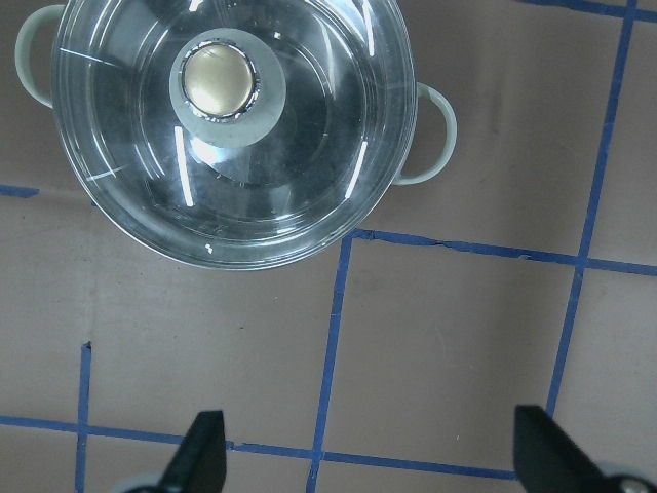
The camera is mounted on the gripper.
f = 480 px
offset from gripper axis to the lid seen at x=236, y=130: left 6.7 centimetres; up 11.1 centimetres
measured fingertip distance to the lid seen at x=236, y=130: 18.5 centimetres
